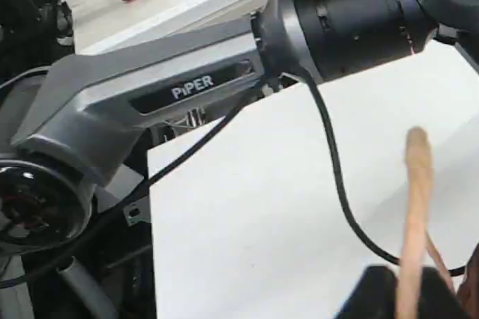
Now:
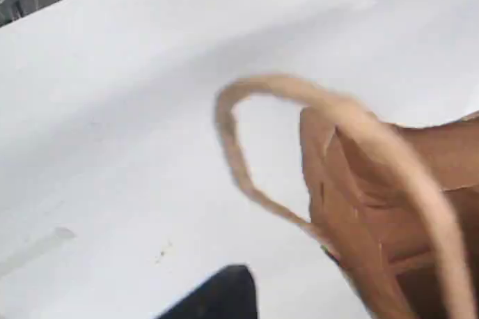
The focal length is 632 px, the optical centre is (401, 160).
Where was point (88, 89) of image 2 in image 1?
[245, 212]
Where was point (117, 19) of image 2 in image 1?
[272, 141]
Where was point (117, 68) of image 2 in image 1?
[269, 193]
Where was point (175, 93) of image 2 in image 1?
[316, 225]
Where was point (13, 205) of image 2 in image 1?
out of view
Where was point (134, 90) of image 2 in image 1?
[282, 218]
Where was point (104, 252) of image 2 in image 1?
out of view
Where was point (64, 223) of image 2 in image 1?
out of view
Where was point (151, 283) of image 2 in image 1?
out of view
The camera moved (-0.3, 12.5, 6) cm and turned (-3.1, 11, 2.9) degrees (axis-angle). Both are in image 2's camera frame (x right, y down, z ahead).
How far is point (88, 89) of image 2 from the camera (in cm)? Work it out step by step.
Same point in image 1: (245, 212)
Lens distortion: small
With the camera's turn undone = (245, 212) rotated by (3.1, -11, -2.9) degrees = (111, 192)
Disparity in y = 192 - 89 = 103 px
Pixels from centre = 192 - 160 = 32 px
Depth = (focal length * move down - pixels from centre * move ahead) / disparity = (632 * 12.5 - 32 * 6) / 103 = (7900 - 192) / 103 = 7708 / 103 = 74.8 cm
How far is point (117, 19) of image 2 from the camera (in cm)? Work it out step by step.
Same point in image 1: (272, 141)
Lens distortion: small
With the camera's turn undone = (272, 141) rotated by (3.1, -11, -2.9) degrees = (136, 115)
Disparity in y = 115 - 19 = 96 px
Pixels from centre = 115 - 160 = -45 px
Depth = (focal length * move down - pixels from centre * move ahead) / disparity = (632 * 12.5 - (-45) * 6) / 96 = (7900 - (-270)) / 96 = 8170 / 96 = 85.1 cm
